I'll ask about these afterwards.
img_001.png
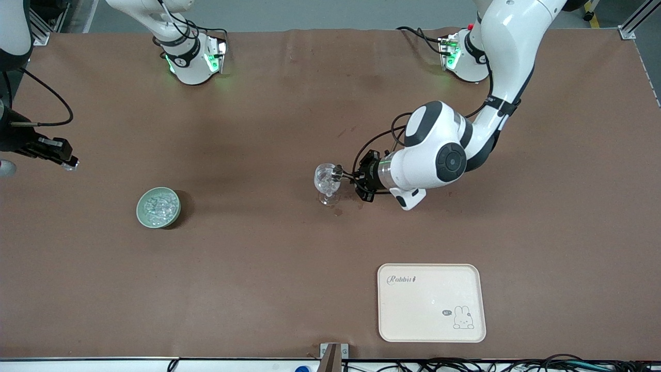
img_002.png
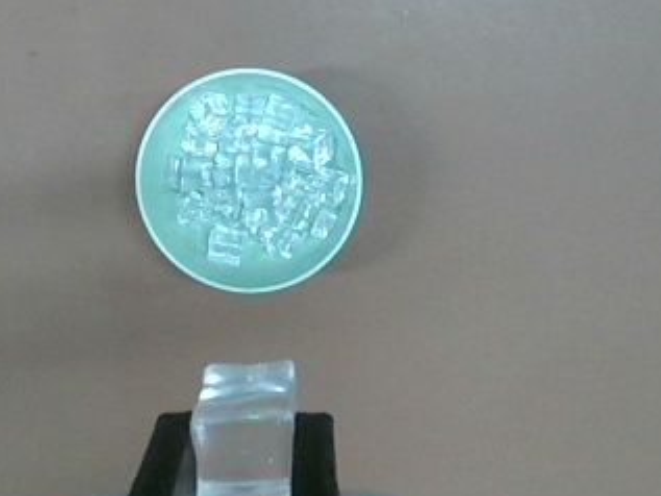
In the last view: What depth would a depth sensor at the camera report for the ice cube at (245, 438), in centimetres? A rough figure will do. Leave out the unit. 15
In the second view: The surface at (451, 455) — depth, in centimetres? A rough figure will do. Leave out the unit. 57
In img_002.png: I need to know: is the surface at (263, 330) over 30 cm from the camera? yes
